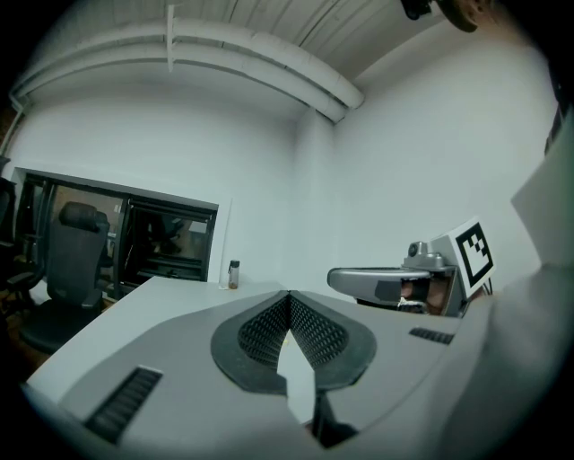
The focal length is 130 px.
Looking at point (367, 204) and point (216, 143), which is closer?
point (367, 204)

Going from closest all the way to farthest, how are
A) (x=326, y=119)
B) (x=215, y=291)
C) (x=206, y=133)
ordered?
1. (x=215, y=291)
2. (x=206, y=133)
3. (x=326, y=119)

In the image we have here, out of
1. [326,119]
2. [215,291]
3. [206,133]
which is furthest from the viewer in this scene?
[326,119]

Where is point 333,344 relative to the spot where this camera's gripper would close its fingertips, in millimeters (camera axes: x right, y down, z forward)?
(16, 8, -54)

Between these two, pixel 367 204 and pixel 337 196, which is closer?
pixel 367 204

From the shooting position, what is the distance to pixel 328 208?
103.1 cm

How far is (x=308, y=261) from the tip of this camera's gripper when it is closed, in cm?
82.7

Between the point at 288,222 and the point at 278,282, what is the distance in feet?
1.80

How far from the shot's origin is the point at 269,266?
1.16 metres

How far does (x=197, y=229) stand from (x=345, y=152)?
1.56 m

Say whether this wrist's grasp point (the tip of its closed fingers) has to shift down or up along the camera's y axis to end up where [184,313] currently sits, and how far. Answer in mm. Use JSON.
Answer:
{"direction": "down", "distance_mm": 315}

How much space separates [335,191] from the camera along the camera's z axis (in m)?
1.09

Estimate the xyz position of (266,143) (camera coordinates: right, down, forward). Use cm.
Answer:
(-21.5, -85.6, 125.0)

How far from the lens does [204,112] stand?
3.112ft

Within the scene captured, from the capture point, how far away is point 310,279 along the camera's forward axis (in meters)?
0.90

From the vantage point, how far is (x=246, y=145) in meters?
1.14

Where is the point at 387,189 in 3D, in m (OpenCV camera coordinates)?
(0.620, -0.235, 0.714)

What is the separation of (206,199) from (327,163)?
104.4 cm

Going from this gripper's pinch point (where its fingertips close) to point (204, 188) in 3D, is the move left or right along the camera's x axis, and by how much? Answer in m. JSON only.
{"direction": "left", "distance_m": 0.654}

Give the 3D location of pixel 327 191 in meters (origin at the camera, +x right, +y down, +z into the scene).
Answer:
(0.323, -0.284, 1.052)

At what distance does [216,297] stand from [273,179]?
1.07m

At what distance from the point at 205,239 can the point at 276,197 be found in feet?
2.54

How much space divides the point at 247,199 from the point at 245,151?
0.48m

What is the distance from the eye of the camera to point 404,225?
1.985ft

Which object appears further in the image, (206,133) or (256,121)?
(256,121)

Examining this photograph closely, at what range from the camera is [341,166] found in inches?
42.34

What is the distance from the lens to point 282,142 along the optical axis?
4.394 ft
